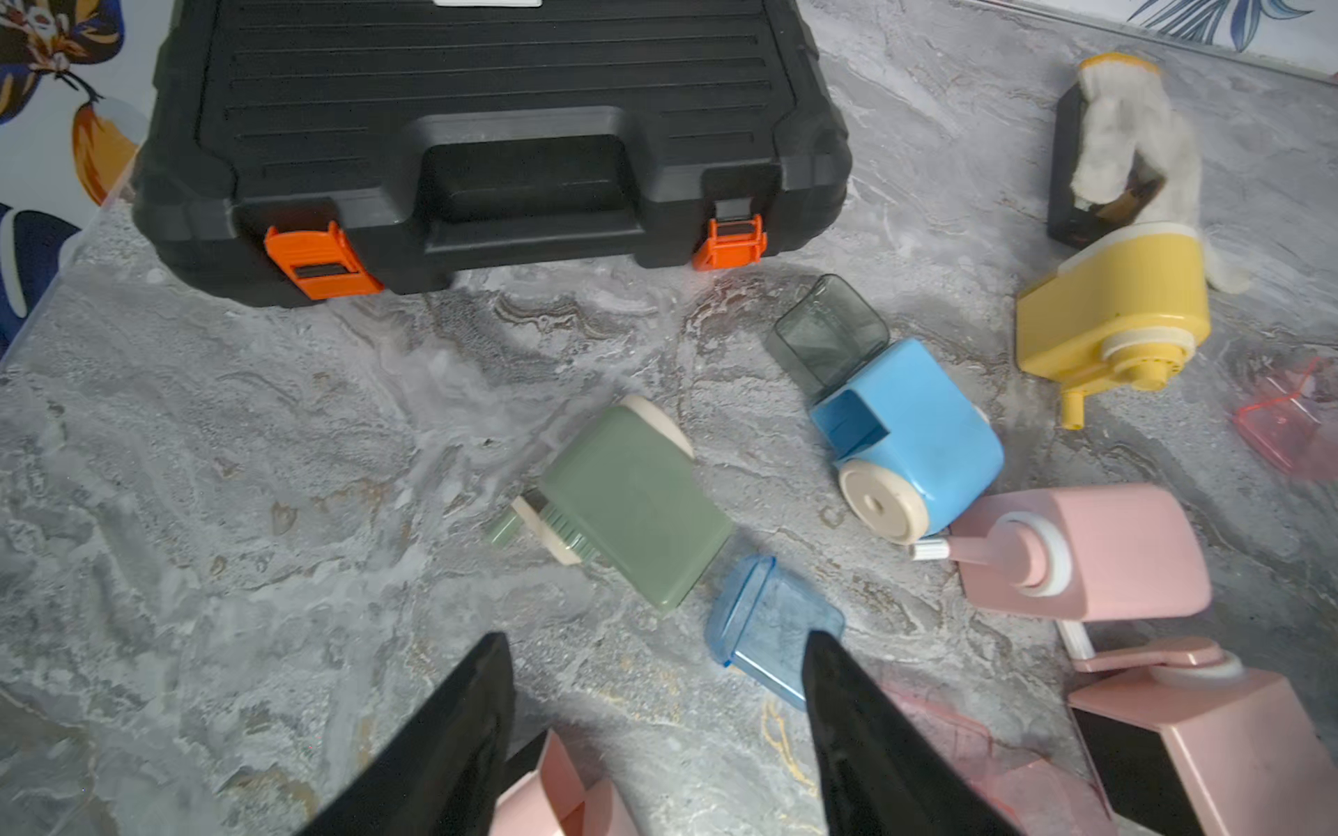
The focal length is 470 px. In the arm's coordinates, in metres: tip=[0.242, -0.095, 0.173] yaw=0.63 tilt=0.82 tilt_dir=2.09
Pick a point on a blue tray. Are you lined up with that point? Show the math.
Blue tray: pixel (768, 623)
Spot straight below the gripper: (621, 609)
Offset right in the image ≈ 0.070 m
Offset up in the image ≈ -0.004 m
Image right, in the arm's axes = (cos(yaw), sin(yaw)) = (cos(0.63), sin(0.63)) = (0.808, 0.589)
Image up, in the arm's axes = (-sin(yaw), cos(yaw)) = (-0.589, 0.808)
Move = offset right * image right + offset up * image up = 0.070 * (0.808, 0.589) + (-0.004) * (-0.589, 0.808) = (0.059, 0.038) m
New position = tip + move = (0.242, -0.095) + (0.059, 0.038) = (0.301, -0.057) m
Distance to move = sqrt(0.059^2 + 0.038^2) = 0.070 m
Lined up (within 0.02 m)? 0.070 >= 0.02, so no
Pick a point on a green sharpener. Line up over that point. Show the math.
Green sharpener: pixel (637, 506)
Spot straight below the gripper: (621, 609)
Offset right in the image ≈ 0.003 m
Offset up in the image ≈ 0.043 m
Image right, in the arm's axes = (cos(yaw), sin(yaw)) = (cos(0.63), sin(0.63)) = (0.808, 0.589)
Image up, in the arm's axes = (-sin(yaw), cos(yaw)) = (-0.589, 0.808)
Move = offset right * image right + offset up * image up = 0.003 * (0.808, 0.589) + 0.043 * (-0.589, 0.808) = (-0.023, 0.037) m
New position = tip + move = (0.242, -0.095) + (-0.023, 0.037) = (0.219, -0.058) m
Distance to move = sqrt((-0.023)^2 + 0.037^2) = 0.044 m
Already lined up (within 0.02 m)? 0.044 >= 0.02, so no
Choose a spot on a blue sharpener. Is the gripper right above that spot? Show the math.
Blue sharpener: pixel (912, 434)
Spot straight below the gripper: (621, 609)
Offset right in the image ≈ 0.140 m
Offset up in the image ≈ 0.078 m
Image right, in the arm's axes = (cos(yaw), sin(yaw)) = (cos(0.63), sin(0.63)) = (0.808, 0.589)
Image up, in the arm's axes = (-sin(yaw), cos(yaw)) = (-0.589, 0.808)
Move = offset right * image right + offset up * image up = 0.140 * (0.808, 0.589) + 0.078 * (-0.589, 0.808) = (0.067, 0.145) m
New position = tip + move = (0.242, -0.095) + (0.067, 0.145) = (0.309, 0.050) m
Distance to move = sqrt(0.067^2 + 0.145^2) = 0.160 m
Lined up (within 0.02 m)? 0.160 >= 0.02, so no
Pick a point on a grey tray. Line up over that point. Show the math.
Grey tray: pixel (828, 337)
Spot straight below the gripper: (621, 609)
Offset right in the image ≈ 0.131 m
Offset up in the image ≈ 0.152 m
Image right, in the arm's axes = (cos(yaw), sin(yaw)) = (cos(0.63), sin(0.63)) = (0.808, 0.589)
Image up, in the arm's axes = (-sin(yaw), cos(yaw)) = (-0.589, 0.808)
Move = offset right * image right + offset up * image up = 0.131 * (0.808, 0.589) + 0.152 * (-0.589, 0.808) = (0.016, 0.200) m
New position = tip + move = (0.242, -0.095) + (0.016, 0.200) = (0.258, 0.105) m
Distance to move = sqrt(0.016^2 + 0.200^2) = 0.201 m
Already lined up (within 0.02 m)? 0.201 >= 0.02, so no
